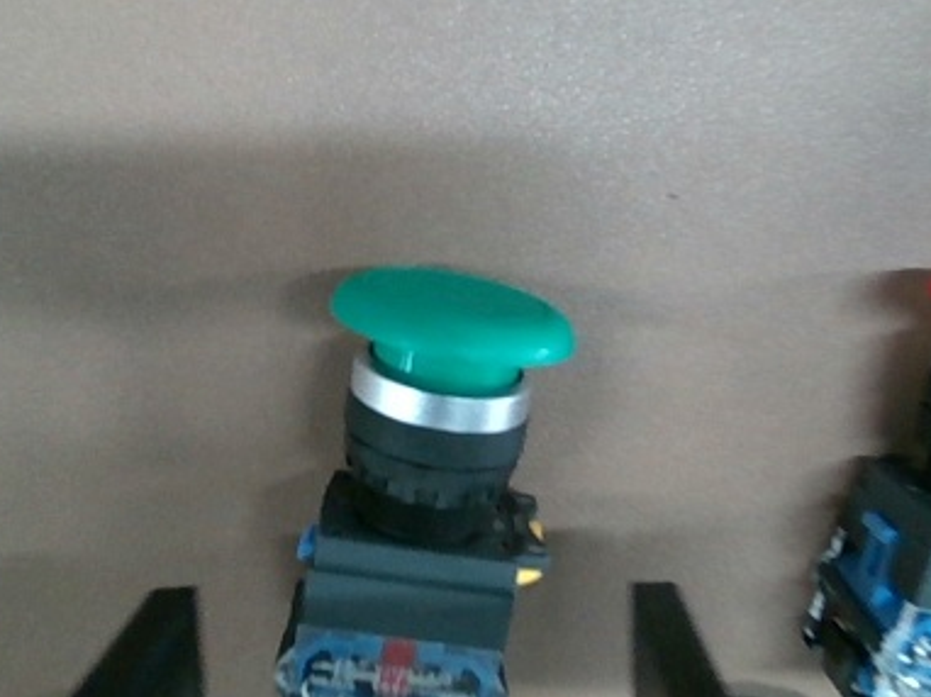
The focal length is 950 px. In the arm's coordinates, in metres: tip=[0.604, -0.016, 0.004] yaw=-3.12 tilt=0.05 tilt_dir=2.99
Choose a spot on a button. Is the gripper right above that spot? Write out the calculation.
Button: pixel (435, 493)
Where the gripper would land: (413, 617)
Offset right in the picture: about 0.004 m
Offset up in the picture: about 0.028 m
Picture right, in the arm's axes = (cos(yaw), sin(yaw)) = (cos(-3.12), sin(-3.12)) = (-1.000, -0.022)
Picture up, in the arm's axes = (-sin(yaw), cos(yaw)) = (0.022, -1.000)
Move = offset right * picture right + offset up * picture up = 0.004 * (-1.000, -0.022) + 0.028 * (0.022, -1.000) = (-0.003, -0.028) m
New position = tip + move = (0.604, -0.016) + (-0.003, -0.028) = (0.601, -0.044) m
Distance to move = sqrt((-0.003)^2 + (-0.028)^2) = 0.028 m
Lined up (within 0.02 m)? 0.028 >= 0.02, so no
